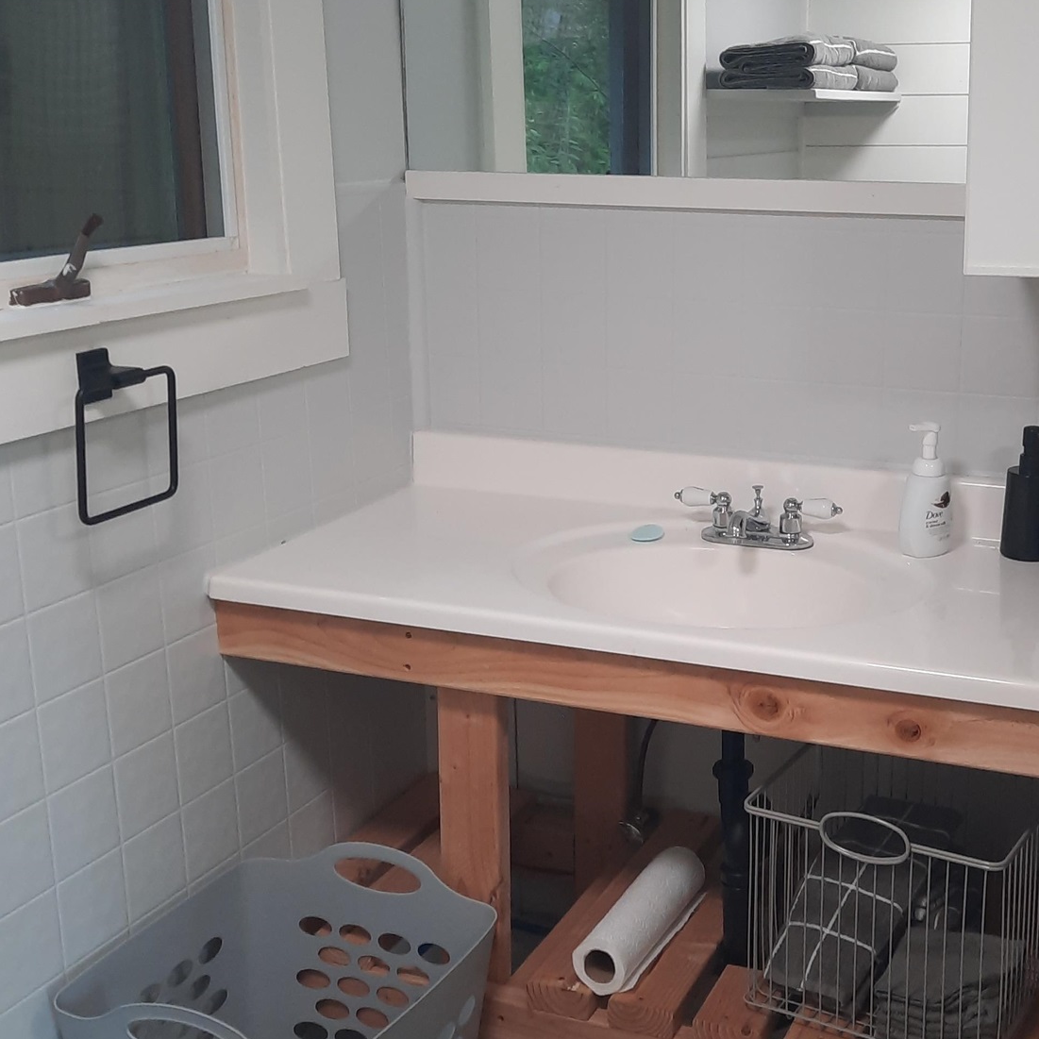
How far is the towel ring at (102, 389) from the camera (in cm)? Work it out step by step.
Opposite edges: (98, 348), (102, 524)
Real size ≈ 20.6 cm
Size in pixels = √((102 − 98)² + (524 − 348)²) = 176 px
Focal length ≈ 1570 px
Depth = focal length × real size / size in pixels = 1570 × 20.6 / 176 = 183.8 cm
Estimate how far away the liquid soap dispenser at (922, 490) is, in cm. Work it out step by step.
Opposite edges: (925, 423), (925, 558)
Real size ≈ 18.8 cm
Size in pixels = 558 − 423 = 135 px
Depth = focal length × real size / size in pixels = 1570 × 18.8 / 135 = 218.6 cm
